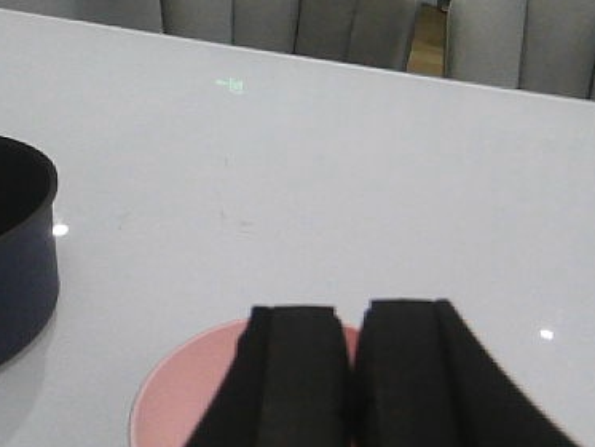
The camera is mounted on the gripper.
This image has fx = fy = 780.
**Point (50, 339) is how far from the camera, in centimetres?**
About 48.9 cm.

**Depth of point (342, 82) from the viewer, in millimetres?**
About 899 mm.

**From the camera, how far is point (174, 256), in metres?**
About 0.572 m.

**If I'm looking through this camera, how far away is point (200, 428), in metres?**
About 0.088 m.

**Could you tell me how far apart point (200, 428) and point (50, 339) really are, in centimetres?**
About 42.6 cm.

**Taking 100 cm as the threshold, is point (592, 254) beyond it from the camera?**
Nope.

